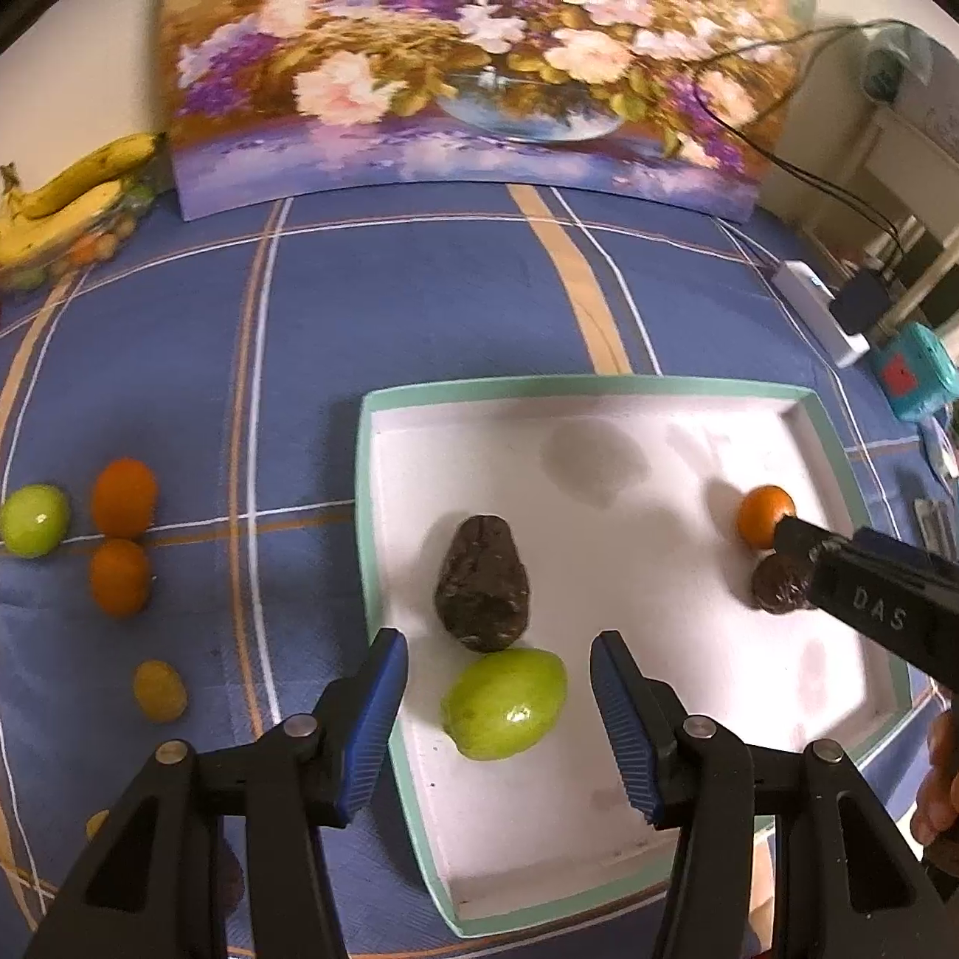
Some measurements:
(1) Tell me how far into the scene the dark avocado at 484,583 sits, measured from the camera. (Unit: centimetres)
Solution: 16.2
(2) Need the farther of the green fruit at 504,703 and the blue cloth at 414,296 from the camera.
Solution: blue cloth
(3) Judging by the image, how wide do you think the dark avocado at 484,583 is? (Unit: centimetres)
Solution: 3.5
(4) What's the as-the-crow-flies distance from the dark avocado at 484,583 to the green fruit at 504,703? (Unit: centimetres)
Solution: 4.3
